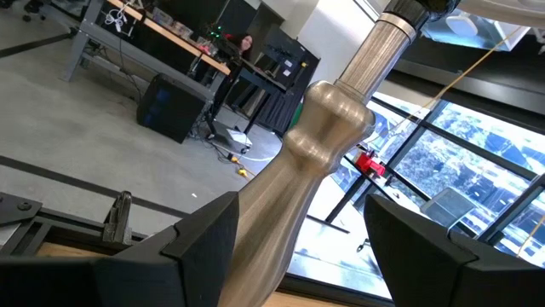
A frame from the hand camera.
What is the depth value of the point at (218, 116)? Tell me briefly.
The z-distance from the camera to the point at (218, 116) is 142.7 in.
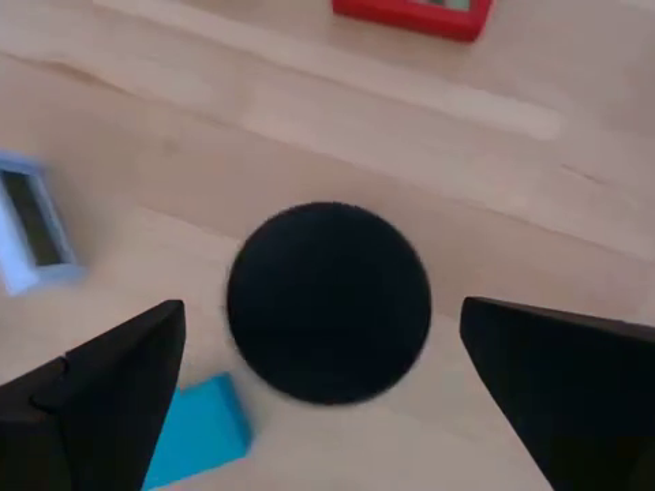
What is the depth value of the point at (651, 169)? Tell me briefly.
The z-distance from the camera to the point at (651, 169) is 7.4 in.
